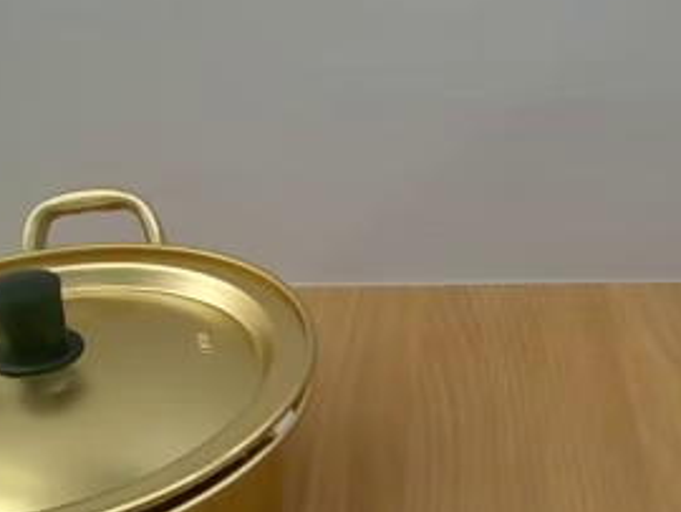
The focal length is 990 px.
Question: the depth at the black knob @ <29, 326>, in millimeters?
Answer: 291 mm

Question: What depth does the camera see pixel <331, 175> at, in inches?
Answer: 19.0 in

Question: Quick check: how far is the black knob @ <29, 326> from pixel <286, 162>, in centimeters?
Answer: 21.0 cm

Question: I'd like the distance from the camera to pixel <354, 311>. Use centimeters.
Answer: 48.0 cm

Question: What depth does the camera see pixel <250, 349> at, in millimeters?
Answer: 311 mm

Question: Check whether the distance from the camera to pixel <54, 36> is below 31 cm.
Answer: no

